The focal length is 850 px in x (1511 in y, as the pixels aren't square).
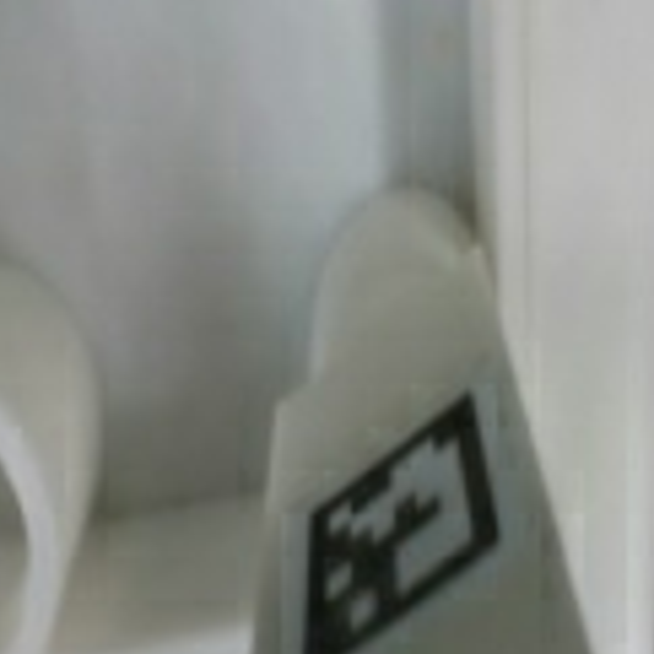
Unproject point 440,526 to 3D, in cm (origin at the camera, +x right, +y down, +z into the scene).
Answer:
(1.1, 1.1, 8.2)

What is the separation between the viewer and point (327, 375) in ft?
0.38

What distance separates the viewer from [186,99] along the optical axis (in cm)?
13.9

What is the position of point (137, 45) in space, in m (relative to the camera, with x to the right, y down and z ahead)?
(-0.029, -0.025, 0.137)

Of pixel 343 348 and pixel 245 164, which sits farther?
pixel 245 164

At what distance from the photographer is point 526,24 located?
109 mm

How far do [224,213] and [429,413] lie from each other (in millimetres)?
57

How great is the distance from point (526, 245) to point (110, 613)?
7.3 cm

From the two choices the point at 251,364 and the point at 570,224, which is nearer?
the point at 570,224

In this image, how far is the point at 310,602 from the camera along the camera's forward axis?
86 millimetres

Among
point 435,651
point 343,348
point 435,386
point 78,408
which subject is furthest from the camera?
point 78,408

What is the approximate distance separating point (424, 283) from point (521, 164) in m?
0.02

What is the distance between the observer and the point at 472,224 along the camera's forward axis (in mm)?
140

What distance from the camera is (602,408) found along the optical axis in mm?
120

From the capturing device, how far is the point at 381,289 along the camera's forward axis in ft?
0.41

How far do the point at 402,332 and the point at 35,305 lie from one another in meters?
0.06

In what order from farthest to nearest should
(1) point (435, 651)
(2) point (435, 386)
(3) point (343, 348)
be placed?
1. (3) point (343, 348)
2. (2) point (435, 386)
3. (1) point (435, 651)

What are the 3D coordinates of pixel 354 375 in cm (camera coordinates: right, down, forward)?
(0.4, 0.4, 11.1)

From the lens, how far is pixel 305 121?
13.9 centimetres

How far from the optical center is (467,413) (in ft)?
0.30

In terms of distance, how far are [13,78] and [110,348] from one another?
1.11 inches
